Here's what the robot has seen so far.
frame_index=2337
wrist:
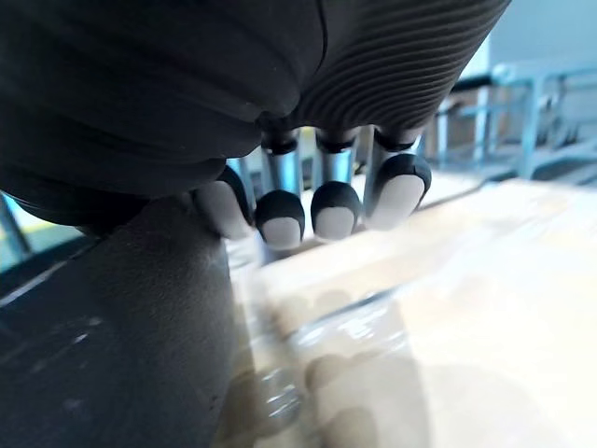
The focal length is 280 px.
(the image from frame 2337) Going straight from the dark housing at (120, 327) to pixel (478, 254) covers 24.6 centimetres.
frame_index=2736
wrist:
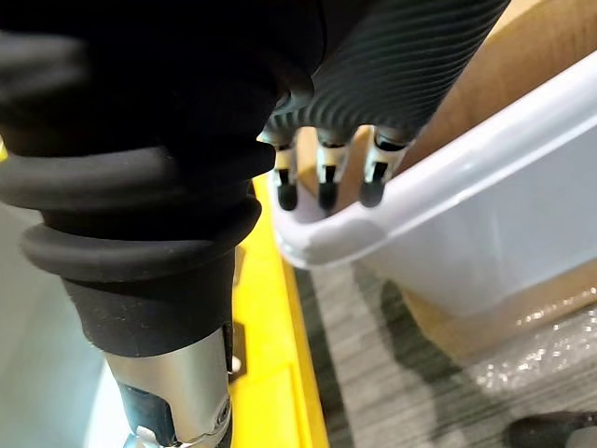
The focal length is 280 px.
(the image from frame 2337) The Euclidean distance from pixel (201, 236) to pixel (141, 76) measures 5.6 centimetres.
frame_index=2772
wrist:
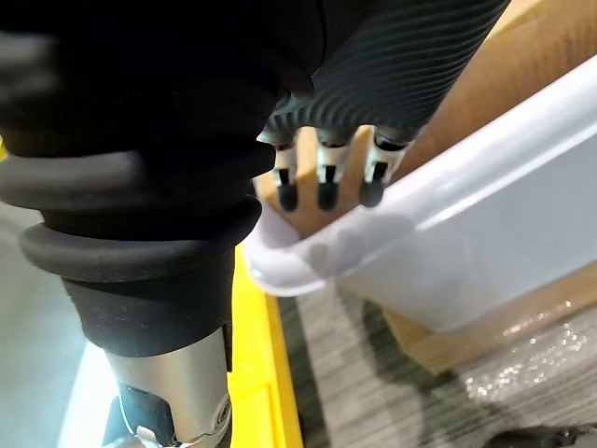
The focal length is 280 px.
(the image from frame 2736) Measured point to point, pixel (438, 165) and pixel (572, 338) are 49.0 centimetres apart.
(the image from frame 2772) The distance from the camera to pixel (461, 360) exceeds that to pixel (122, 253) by 43.0 centimetres.
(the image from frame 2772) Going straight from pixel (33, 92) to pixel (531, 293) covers 51.5 centimetres.
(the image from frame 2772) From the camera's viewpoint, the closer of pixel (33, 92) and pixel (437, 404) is pixel (33, 92).
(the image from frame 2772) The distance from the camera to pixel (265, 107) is 5.9 centimetres.
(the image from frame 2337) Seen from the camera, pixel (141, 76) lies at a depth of 4.2 centimetres.
